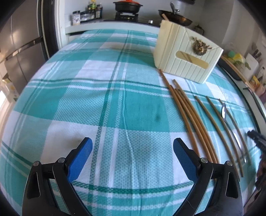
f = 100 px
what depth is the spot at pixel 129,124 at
about 5.5in
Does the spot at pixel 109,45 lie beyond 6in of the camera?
yes
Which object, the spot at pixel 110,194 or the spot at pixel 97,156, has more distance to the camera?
the spot at pixel 97,156
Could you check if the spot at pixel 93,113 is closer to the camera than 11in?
yes
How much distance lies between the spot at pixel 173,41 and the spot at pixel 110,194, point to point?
about 10.8in
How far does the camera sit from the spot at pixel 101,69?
about 8.1in
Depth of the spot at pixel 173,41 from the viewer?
about 6.6in
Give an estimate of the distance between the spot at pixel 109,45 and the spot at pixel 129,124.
about 12.0in
